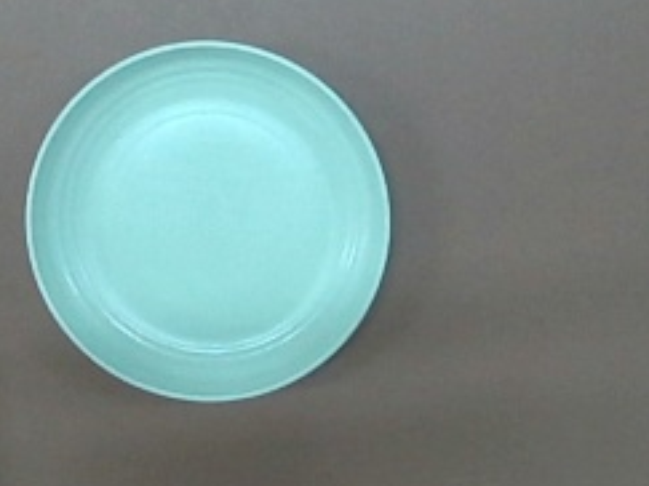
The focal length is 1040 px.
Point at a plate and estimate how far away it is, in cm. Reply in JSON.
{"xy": [209, 198], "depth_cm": 58.0}
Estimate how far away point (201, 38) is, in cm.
57.4
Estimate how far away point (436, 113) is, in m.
0.57
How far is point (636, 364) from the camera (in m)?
0.58
